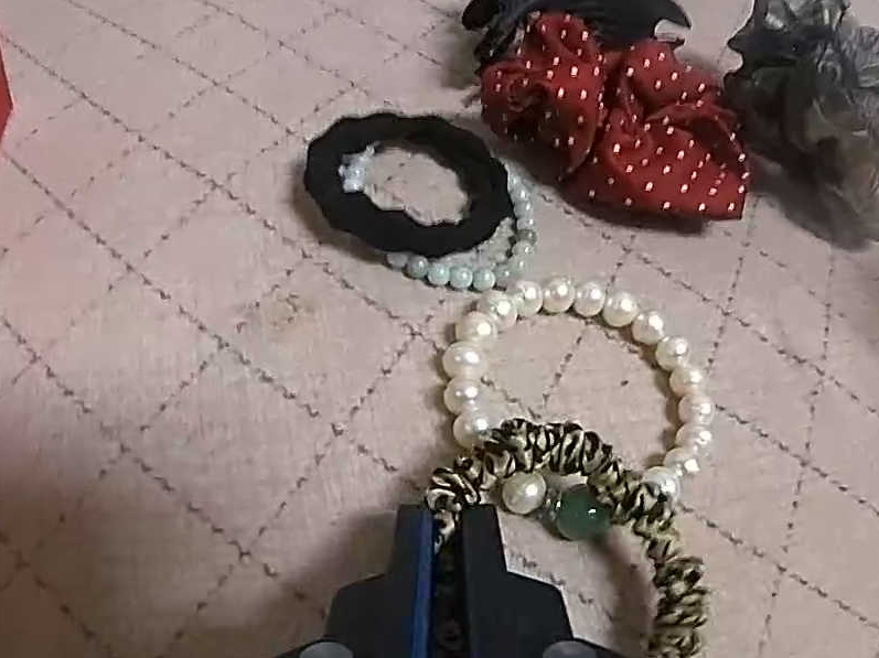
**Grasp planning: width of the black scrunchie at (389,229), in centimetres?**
About 5.8 centimetres.

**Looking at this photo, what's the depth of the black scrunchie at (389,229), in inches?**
About 6.6 inches.

